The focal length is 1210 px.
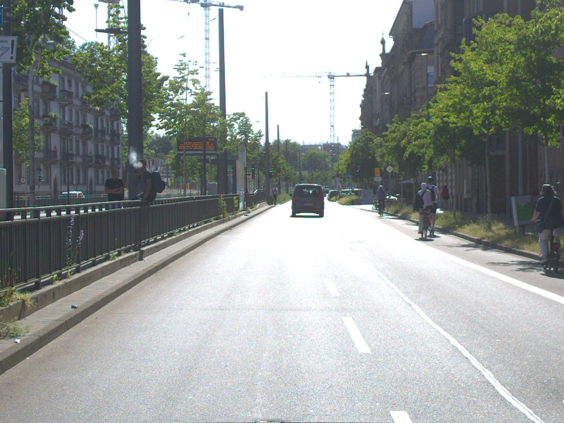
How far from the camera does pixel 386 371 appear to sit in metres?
10.5

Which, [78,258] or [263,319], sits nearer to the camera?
[263,319]

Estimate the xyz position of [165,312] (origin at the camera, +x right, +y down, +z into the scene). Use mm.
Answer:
(-1443, 1246, 14975)

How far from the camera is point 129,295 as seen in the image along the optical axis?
1673cm

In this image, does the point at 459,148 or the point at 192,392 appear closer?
the point at 192,392

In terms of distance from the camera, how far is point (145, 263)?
73.0 feet

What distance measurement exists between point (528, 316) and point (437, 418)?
694cm

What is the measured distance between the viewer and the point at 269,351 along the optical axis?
1150 cm

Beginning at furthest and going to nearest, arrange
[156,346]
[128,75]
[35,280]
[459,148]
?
[459,148] > [128,75] > [35,280] > [156,346]

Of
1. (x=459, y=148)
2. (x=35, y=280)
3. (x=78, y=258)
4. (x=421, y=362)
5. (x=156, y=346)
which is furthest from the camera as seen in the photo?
(x=459, y=148)

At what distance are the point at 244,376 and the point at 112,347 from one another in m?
2.10

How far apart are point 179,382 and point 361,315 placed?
5.62m

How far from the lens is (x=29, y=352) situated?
10.4m

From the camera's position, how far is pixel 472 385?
973cm

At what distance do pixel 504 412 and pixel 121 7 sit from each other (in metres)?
22.2

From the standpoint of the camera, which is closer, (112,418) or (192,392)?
(112,418)

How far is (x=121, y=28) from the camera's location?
2905 cm

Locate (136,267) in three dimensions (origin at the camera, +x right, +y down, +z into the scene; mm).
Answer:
(-2536, 974, 21026)

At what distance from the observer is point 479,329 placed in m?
13.6

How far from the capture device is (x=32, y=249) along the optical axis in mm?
13440

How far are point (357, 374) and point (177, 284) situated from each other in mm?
9412

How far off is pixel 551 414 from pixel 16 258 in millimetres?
6238

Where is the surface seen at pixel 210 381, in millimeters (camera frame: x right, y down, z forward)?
(-573, 1358, 9690)
